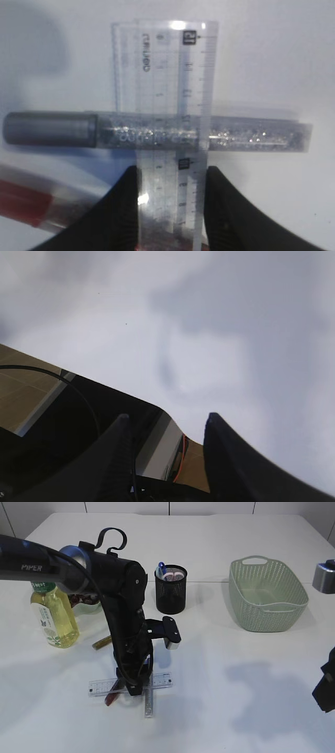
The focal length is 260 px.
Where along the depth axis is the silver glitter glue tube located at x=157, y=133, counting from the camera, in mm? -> ~106mm
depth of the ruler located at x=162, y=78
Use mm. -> ~106mm
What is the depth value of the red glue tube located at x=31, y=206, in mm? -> ~110mm
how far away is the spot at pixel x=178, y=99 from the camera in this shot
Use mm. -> ~107mm
